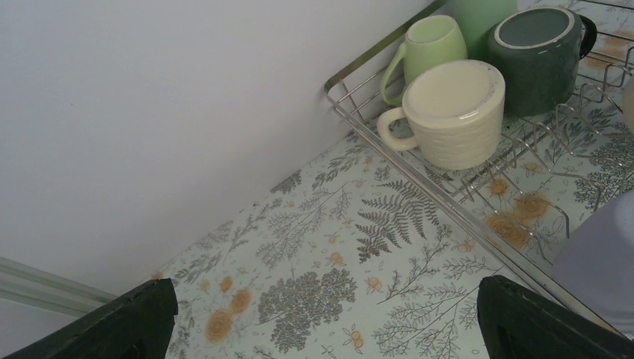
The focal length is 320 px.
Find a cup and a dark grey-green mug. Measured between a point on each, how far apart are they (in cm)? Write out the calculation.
Cup: pixel (452, 110), depth ≈ 32.1 cm
Dark grey-green mug: pixel (537, 43), depth ≈ 32.1 cm
Difference across the image ≈ 11.0 cm
Depth difference = 32.1 - 32.1 = 0.0 cm
Straight-line distance = sqrt(difference across the image^2 + depth difference^2) = sqrt(11.0^2 + 0.0^2) = 11.0 cm
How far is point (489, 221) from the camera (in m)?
0.36
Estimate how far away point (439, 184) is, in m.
0.41
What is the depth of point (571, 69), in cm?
33.8
